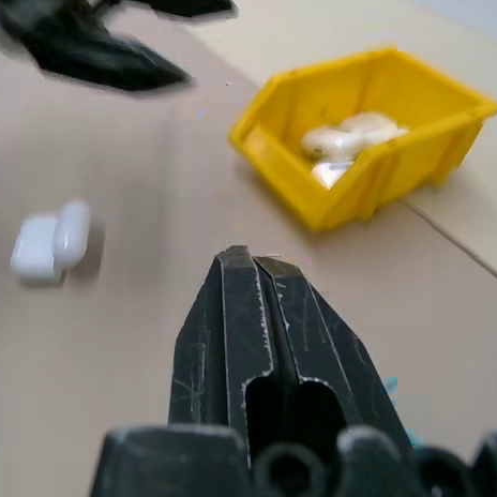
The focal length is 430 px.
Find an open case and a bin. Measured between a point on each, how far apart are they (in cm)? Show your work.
Open case: pixel (53, 243), depth: about 27.2 cm
Bin: pixel (397, 165), depth: about 28.3 cm
Offset in the image plane: about 23.2 cm
Depth offset = 28.3 - 27.2 = 1.1 cm
Straight-line distance = sqrt(offset in the image plane^2 + depth offset^2) = sqrt(23.2^2 + 1.1^2) = 23.2 cm
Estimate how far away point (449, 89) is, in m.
0.33
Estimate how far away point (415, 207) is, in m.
0.34
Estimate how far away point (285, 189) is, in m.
0.30
